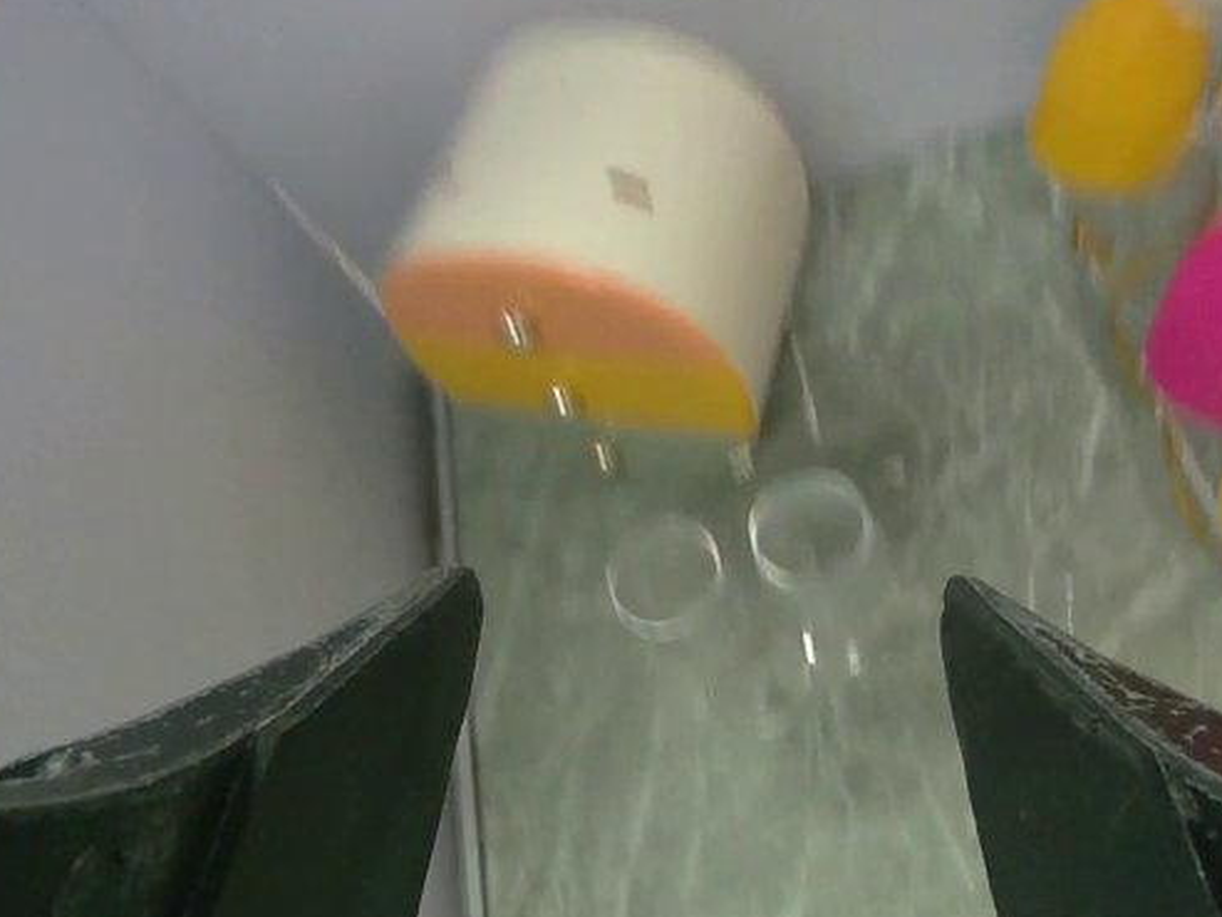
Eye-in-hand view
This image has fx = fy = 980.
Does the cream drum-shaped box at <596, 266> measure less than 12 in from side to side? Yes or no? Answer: yes
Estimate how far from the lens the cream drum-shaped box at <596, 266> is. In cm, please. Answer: around 48.9 cm
